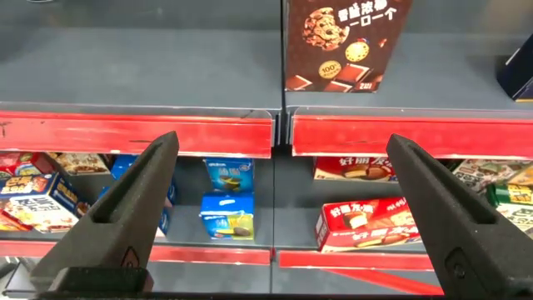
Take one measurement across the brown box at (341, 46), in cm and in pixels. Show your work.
Real size ≈ 9.0 cm
Edge pixels: (287, 46), (393, 46)
Size in the image = 393 - 287 = 106 px
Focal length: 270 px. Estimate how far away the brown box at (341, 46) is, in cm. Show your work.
Depth = focal length × real size / size in the image = 270 × 9.0 / 106 = 22.9 cm
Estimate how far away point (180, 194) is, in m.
0.68
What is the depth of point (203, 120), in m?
0.26
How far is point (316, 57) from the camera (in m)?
0.24
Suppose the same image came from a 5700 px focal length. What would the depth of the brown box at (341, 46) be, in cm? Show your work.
Depth = focal length × real size / size in the image = 5700 × 9.0 / 106 = 484.0 cm
